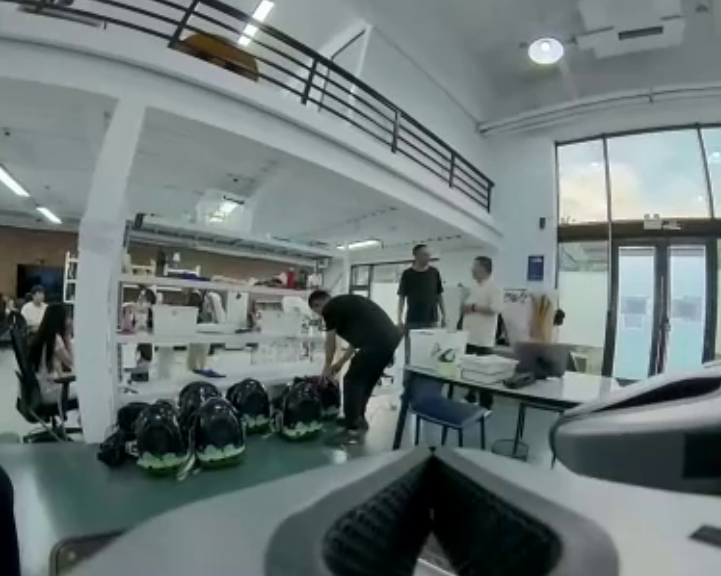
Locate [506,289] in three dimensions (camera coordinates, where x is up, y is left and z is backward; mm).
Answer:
(-15, -2432, -4496)

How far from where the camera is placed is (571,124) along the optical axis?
13.060 ft

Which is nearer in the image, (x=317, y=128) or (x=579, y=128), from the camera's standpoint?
(x=317, y=128)

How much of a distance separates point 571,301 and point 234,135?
4.996 m

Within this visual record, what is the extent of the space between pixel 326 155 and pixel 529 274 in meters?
3.664

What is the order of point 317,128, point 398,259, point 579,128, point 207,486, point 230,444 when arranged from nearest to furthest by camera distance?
point 207,486 < point 230,444 < point 317,128 < point 579,128 < point 398,259

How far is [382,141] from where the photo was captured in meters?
3.440

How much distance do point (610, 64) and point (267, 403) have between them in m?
6.500

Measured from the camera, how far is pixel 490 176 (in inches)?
199.49

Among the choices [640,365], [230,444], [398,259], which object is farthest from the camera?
[398,259]

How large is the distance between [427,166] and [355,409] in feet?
11.157

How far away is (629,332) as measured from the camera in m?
3.212

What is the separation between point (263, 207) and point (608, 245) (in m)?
5.595

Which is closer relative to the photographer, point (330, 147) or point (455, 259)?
point (330, 147)

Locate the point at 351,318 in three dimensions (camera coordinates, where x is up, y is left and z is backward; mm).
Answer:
(-229, 68, -2188)

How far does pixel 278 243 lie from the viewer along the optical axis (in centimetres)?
259.1

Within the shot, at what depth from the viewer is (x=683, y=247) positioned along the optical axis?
8.726 ft

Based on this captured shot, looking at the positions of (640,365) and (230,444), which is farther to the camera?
(640,365)

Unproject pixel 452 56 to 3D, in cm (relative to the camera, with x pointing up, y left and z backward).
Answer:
(398.5, -135.1, -410.4)

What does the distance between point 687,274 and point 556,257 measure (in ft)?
6.894

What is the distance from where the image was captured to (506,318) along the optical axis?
437.9 cm

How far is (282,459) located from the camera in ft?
5.939

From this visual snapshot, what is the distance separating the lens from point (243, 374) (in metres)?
2.631
